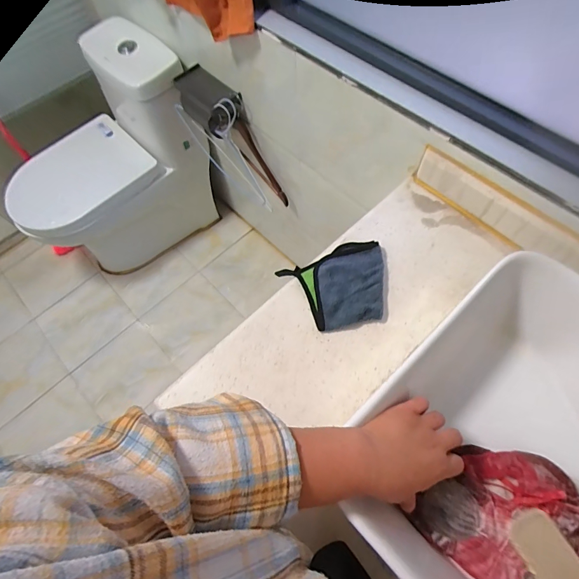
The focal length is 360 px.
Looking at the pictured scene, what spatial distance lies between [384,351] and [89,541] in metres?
0.41

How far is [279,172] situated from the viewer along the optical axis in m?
1.06

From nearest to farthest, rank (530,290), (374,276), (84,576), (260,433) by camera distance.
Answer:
(84,576) < (260,433) < (530,290) < (374,276)

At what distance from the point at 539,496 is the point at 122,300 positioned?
1385 millimetres

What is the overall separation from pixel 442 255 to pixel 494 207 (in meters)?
0.10

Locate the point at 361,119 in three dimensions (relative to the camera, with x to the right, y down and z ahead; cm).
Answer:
(13.2, -31.3, 66.3)

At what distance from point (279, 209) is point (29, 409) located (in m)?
1.10

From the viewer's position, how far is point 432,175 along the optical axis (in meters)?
0.60

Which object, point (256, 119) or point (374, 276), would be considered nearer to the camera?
point (374, 276)

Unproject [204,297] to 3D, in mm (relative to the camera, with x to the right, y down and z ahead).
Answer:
(-327, 30, 1378)

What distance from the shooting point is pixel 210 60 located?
93.1 cm

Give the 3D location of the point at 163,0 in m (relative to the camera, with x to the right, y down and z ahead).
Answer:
(-0.312, -0.716, 0.897)

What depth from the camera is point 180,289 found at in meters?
1.42

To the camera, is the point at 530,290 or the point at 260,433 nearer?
the point at 260,433

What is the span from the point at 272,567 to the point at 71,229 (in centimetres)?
118.1

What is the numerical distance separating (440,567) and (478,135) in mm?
564

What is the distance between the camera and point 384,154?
2.229 ft

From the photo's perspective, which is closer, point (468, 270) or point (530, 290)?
point (530, 290)

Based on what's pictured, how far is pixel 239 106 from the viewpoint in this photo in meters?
0.93

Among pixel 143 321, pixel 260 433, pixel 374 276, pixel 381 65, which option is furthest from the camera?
pixel 143 321

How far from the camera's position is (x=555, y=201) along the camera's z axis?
494mm

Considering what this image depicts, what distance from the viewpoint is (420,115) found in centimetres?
57.0

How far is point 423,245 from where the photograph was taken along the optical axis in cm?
58.2
